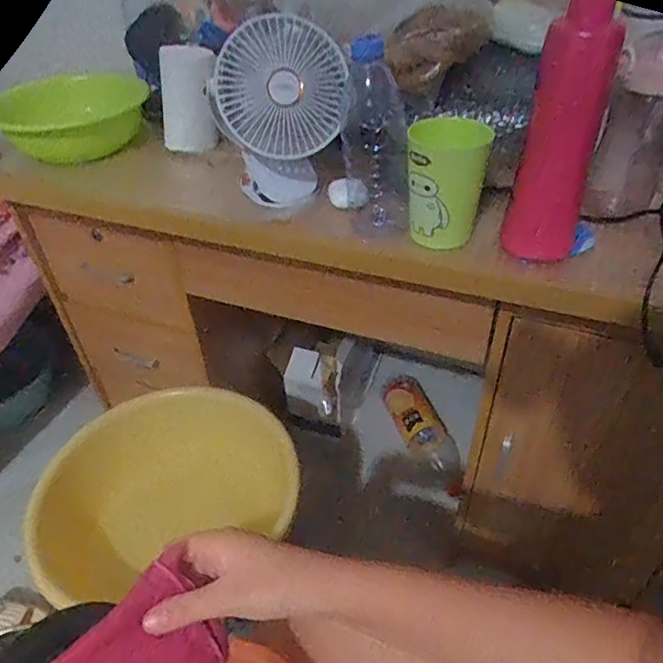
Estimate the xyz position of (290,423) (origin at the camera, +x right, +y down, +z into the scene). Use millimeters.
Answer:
(-98, 217, 1290)

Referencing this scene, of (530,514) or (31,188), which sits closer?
(31,188)

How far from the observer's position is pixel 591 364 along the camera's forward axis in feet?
2.08

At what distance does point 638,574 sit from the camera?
35.87 inches

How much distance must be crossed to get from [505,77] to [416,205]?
259 mm

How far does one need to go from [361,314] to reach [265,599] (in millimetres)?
439

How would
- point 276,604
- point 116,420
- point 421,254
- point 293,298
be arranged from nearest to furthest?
point 276,604, point 421,254, point 293,298, point 116,420

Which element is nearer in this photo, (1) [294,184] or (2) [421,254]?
(2) [421,254]

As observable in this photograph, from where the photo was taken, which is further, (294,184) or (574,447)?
(574,447)

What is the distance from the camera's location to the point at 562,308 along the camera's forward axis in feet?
1.81

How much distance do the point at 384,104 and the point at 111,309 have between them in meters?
0.67

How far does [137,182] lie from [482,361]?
548 mm

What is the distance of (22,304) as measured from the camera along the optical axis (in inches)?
42.08

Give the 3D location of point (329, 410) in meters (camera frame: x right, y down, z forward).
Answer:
(-0.005, 0.176, 1.211)

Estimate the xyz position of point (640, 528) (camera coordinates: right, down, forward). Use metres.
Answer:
(0.480, 0.305, 0.845)

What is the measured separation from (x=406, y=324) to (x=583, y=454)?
32.7 cm

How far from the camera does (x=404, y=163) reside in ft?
1.80

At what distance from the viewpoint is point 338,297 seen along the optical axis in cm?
72.8

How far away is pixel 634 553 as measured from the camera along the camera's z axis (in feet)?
2.88

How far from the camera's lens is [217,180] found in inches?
29.40

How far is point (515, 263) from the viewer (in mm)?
563

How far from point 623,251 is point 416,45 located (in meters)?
0.32

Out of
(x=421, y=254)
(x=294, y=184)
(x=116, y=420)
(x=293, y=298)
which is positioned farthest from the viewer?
(x=116, y=420)
